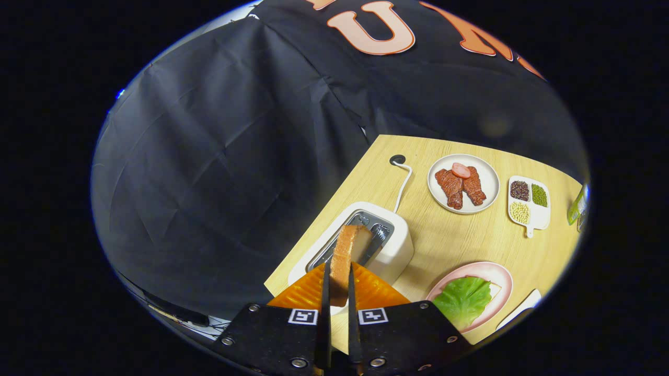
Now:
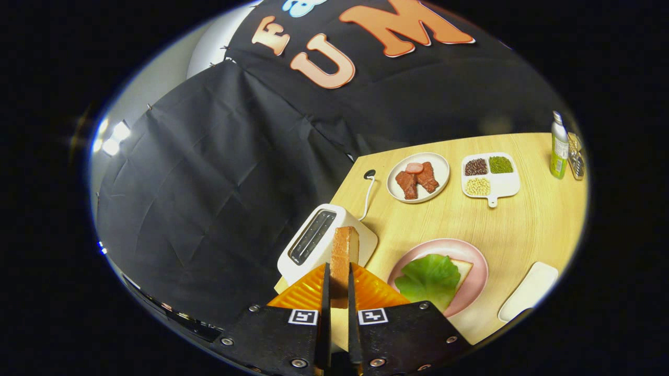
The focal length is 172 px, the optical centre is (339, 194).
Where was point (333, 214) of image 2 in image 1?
[392, 227]
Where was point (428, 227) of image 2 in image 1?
[470, 245]
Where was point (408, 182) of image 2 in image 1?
[455, 187]
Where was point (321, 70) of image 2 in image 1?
[367, 33]
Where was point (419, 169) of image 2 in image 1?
[467, 174]
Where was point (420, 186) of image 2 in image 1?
[465, 194]
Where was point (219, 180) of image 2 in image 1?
[204, 141]
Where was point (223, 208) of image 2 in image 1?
[204, 175]
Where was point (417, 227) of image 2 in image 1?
[458, 243]
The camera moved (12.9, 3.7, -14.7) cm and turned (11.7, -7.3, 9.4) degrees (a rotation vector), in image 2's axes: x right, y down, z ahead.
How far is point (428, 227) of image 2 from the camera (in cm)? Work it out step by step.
In image 1: (470, 245)
Lens distortion: too large to triangulate
Depth ≈ 36.1 cm
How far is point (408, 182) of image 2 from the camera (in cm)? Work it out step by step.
In image 1: (455, 187)
Lens distortion: too large to triangulate
Depth ≈ 47.0 cm
